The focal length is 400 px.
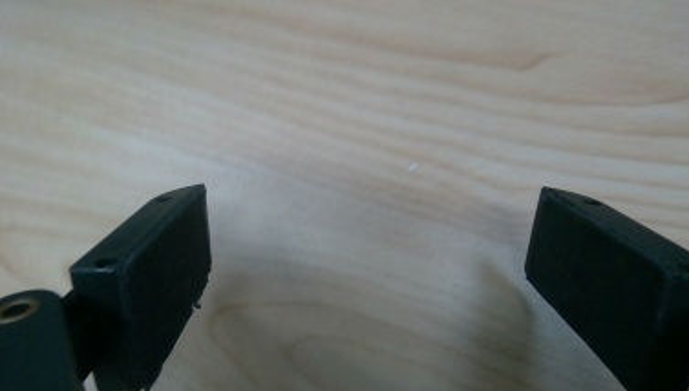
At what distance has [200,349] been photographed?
99 millimetres

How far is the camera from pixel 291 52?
0.501ft

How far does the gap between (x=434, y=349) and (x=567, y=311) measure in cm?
3.4

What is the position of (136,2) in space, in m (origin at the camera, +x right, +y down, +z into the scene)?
(-0.091, -0.084, 0.167)

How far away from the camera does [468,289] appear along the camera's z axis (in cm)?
10.8

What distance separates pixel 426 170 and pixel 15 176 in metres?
0.132

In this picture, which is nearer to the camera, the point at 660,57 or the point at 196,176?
the point at 196,176

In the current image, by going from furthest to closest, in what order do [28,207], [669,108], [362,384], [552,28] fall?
1. [552,28]
2. [669,108]
3. [28,207]
4. [362,384]

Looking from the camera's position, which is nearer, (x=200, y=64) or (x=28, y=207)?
(x=28, y=207)

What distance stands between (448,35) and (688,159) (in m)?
0.090

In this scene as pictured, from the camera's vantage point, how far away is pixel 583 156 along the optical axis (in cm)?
13.0

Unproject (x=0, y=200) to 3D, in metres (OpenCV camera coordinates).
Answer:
(-0.107, 0.001, 0.119)

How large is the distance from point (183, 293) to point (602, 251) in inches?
3.07

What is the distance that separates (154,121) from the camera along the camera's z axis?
0.443ft

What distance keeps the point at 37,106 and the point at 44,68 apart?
0.066ft

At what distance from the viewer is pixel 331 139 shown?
13.2cm

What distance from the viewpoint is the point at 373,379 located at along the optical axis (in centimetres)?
9.7

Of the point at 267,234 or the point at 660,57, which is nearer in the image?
the point at 267,234

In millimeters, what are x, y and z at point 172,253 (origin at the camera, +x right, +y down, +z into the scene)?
(-32, 11, 74)

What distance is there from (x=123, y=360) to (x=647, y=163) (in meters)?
0.151

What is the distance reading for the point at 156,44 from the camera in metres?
0.154

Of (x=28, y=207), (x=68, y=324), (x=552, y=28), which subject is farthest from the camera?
(x=552, y=28)

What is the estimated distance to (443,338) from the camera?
102 millimetres
